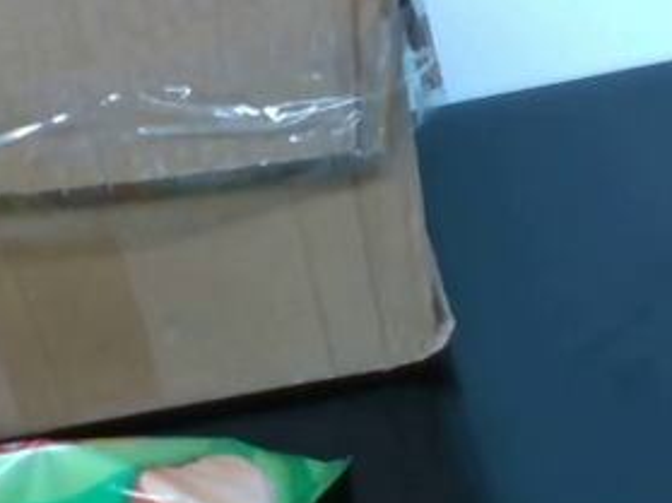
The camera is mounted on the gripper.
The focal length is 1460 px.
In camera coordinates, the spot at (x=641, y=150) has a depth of 58 cm.
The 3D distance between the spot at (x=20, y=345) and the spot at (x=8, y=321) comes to 1 cm.
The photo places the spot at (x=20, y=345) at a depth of 48 cm.
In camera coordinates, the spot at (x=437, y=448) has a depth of 45 cm.
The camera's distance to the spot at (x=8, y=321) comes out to 47 cm.
